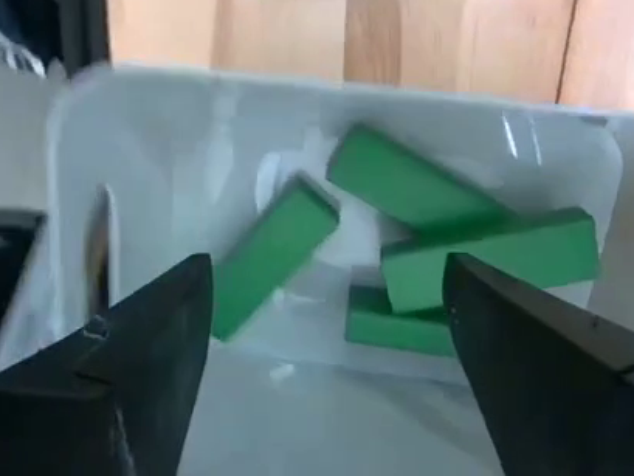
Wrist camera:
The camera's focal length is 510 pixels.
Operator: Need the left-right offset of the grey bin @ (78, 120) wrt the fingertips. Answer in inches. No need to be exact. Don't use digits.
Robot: Left: three inches.
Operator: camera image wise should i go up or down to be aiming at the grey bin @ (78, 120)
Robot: Up.
